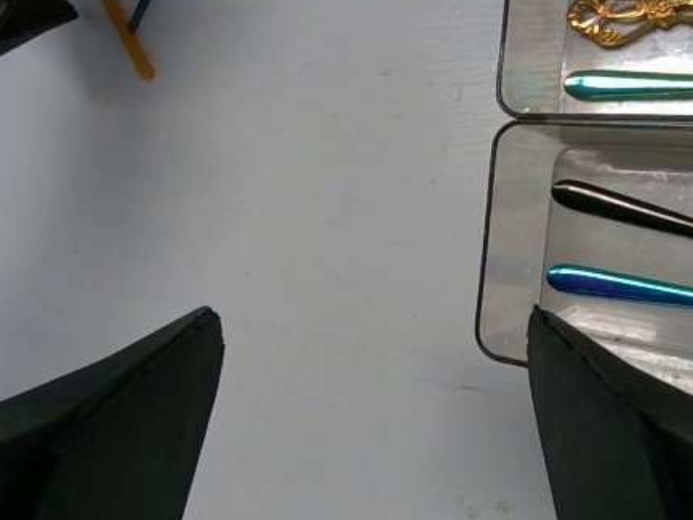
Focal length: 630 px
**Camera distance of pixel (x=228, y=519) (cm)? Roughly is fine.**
roughly 37 cm

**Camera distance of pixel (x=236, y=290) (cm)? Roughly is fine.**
roughly 36 cm

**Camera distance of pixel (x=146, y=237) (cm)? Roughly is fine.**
roughly 40 cm

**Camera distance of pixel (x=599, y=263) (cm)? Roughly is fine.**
roughly 24 cm

